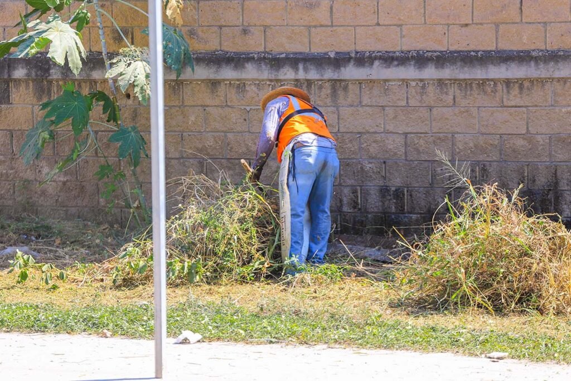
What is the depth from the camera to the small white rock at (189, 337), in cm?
1002.3
